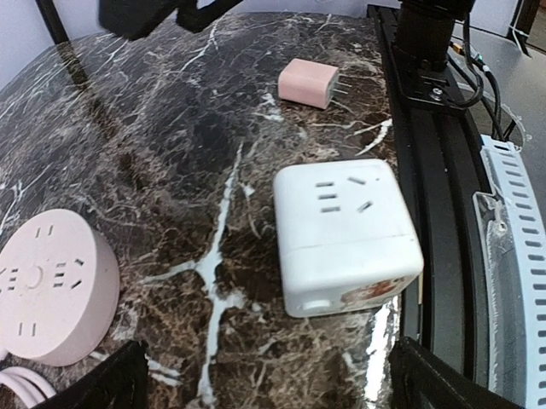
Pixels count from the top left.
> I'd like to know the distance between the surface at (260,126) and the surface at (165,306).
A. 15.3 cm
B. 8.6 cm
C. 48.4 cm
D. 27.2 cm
A. 15.3 cm
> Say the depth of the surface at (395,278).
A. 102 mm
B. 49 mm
A. 102 mm
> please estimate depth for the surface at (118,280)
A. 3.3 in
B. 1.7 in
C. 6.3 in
C. 6.3 in
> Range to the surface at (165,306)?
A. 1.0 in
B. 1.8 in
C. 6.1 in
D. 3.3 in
C. 6.1 in
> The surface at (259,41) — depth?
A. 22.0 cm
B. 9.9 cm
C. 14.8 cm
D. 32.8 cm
D. 32.8 cm
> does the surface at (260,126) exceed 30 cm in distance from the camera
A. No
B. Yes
A. No
